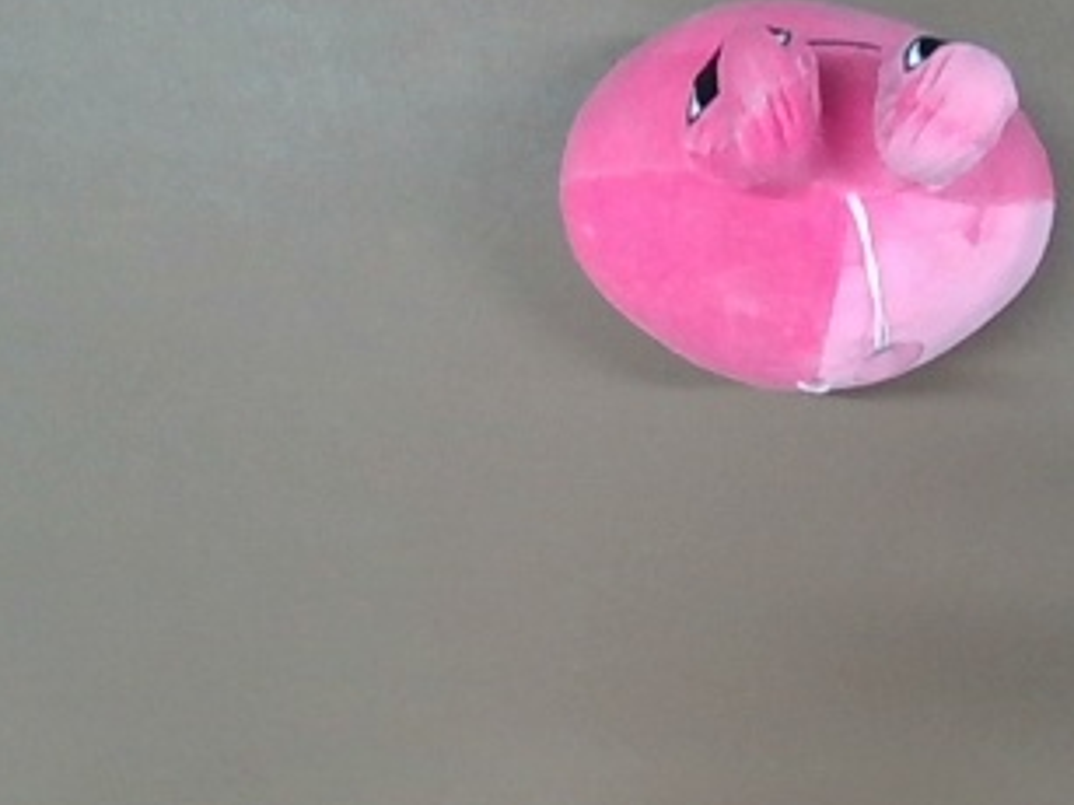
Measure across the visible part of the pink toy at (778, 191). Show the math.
True size ≈ 18.4 cm
Endpoints: (567, 145), (1042, 250)
Apparent size = √((1042 − 567)² + (250 − 145)²) = 486 px
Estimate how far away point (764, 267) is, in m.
0.484
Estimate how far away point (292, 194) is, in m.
0.614
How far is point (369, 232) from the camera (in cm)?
61.6
